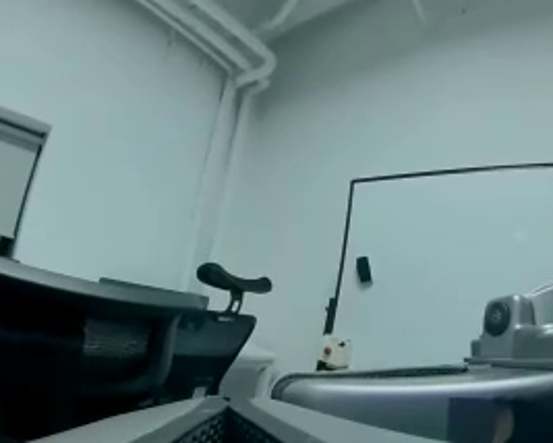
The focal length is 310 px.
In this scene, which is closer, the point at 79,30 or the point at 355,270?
the point at 355,270

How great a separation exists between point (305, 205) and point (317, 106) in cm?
75.9

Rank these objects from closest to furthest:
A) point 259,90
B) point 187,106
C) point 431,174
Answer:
point 431,174
point 187,106
point 259,90

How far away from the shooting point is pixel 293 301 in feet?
5.978

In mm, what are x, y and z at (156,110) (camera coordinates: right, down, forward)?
(-782, -757, 1953)

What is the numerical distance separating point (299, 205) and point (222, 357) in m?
1.053

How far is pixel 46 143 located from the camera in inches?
55.48

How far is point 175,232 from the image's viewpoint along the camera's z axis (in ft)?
6.696

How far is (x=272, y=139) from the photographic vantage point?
2355 mm

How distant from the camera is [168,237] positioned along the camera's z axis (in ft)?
6.562

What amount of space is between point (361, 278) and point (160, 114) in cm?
163.0

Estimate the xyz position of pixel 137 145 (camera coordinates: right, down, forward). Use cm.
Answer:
(-86.3, -49.3, 184.3)

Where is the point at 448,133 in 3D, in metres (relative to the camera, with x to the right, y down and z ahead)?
(0.933, -0.477, 1.627)

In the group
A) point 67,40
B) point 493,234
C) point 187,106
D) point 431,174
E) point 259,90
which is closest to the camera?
point 493,234

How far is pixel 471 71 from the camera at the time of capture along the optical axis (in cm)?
164.5

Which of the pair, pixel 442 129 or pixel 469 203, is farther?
pixel 442 129

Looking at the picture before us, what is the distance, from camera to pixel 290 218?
2032 millimetres

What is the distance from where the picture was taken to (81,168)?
5.136 feet

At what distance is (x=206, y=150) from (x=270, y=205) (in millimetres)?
650

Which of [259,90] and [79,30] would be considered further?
[259,90]

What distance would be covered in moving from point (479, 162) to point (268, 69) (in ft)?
5.030

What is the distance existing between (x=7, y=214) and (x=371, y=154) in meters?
2.130

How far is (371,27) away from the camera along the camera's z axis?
7.105ft
